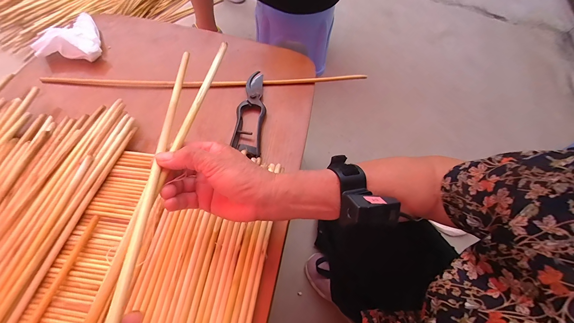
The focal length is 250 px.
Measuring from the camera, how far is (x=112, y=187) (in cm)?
39.3

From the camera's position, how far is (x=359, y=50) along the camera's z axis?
1.26 metres

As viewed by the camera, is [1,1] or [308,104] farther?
[1,1]

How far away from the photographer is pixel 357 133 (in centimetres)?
104.4

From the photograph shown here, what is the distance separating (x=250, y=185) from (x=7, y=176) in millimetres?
397

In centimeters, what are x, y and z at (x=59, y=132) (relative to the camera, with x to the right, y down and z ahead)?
(-36.5, -4.6, 40.9)

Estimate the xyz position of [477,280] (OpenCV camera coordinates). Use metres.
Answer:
(0.181, 0.113, 0.242)

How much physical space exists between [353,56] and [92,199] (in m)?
1.24

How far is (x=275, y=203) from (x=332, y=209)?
0.07m

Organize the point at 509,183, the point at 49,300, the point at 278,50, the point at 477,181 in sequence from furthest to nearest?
the point at 278,50 > the point at 49,300 > the point at 477,181 > the point at 509,183

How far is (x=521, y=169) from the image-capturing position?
0.24 metres

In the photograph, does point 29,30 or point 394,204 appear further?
point 29,30

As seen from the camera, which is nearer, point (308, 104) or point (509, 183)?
point (509, 183)

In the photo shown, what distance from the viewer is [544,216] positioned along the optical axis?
0.630 ft

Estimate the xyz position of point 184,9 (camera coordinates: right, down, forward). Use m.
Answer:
(-0.474, -0.704, 1.178)

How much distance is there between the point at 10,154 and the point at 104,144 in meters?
0.14

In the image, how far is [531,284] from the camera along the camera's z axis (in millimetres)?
196

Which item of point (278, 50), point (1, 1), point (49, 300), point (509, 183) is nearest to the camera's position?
point (509, 183)

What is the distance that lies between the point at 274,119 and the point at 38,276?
0.40 meters

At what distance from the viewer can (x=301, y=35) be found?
0.91 meters

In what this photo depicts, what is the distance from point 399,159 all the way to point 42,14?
1436 millimetres

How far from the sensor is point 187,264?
337 mm

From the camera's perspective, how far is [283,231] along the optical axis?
1.254 feet
